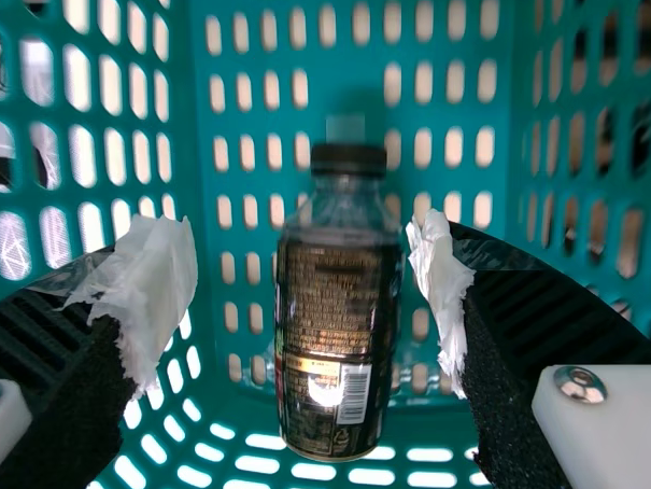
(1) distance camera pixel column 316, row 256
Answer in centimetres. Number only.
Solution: 20.5
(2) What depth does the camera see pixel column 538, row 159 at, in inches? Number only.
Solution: 8.5
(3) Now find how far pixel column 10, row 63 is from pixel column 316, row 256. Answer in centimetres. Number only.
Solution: 14.3
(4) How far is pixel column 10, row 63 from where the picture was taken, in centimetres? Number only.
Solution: 15.4
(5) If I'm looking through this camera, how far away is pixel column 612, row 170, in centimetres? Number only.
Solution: 15.5
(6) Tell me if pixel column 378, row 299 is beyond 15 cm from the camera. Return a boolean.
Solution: true
